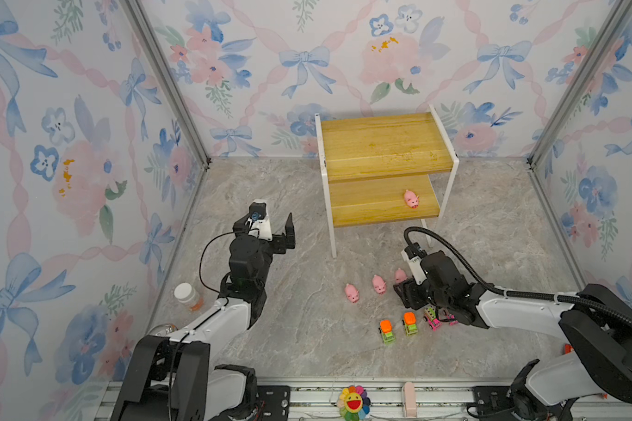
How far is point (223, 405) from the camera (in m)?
0.58
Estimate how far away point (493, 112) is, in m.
1.12
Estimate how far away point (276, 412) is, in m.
0.75
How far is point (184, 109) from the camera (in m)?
1.08
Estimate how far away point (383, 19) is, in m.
0.90
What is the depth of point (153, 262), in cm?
96.3
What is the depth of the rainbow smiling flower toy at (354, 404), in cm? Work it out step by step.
Endpoints: (342, 416), (365, 392)
Actual size ≈ 6.9 cm
Size in pixels = √((365 - 342)² + (416 - 392)²) = 33 px
Focal length ≈ 350 px
Distance = focal length · actual size / size in pixels = 350 · 6.9 / 33 = 73.2 cm
